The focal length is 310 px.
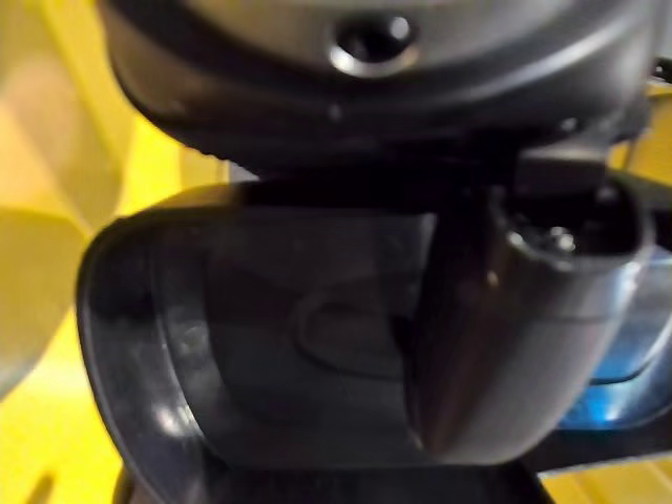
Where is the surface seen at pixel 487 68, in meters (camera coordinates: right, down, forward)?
(0.019, -0.027, 0.043)

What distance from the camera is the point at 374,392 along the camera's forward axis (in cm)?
11.6

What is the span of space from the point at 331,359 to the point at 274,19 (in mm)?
94

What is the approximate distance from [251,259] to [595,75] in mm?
85

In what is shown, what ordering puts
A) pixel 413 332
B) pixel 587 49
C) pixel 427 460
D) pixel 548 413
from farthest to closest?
1. pixel 427 460
2. pixel 413 332
3. pixel 548 413
4. pixel 587 49

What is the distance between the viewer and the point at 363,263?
9.1 centimetres

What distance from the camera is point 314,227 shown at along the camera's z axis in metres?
0.088

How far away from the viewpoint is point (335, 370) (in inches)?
4.39

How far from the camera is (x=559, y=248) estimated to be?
0.152 ft

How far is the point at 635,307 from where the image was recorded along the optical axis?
0.119m

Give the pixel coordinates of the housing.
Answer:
(295, 336)

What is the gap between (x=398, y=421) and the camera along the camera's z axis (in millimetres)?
124

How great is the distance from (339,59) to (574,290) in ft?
0.151

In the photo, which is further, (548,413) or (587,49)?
(548,413)

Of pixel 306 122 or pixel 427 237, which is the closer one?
pixel 306 122

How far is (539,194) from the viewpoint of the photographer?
5.2 cm

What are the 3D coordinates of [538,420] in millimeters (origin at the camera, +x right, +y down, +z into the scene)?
(38, 30, 63)

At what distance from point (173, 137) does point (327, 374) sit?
8.5cm
